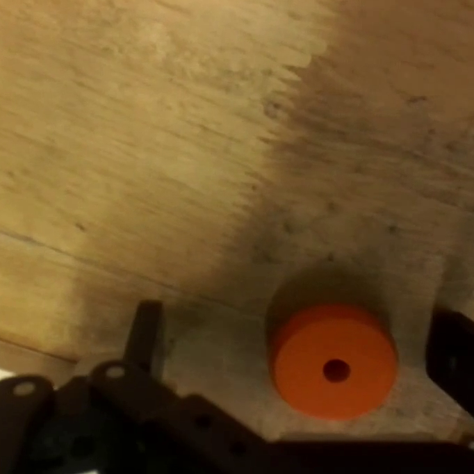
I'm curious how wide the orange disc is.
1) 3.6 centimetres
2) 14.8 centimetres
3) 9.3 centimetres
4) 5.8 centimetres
1
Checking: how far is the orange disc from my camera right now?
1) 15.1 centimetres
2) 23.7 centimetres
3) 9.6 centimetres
1
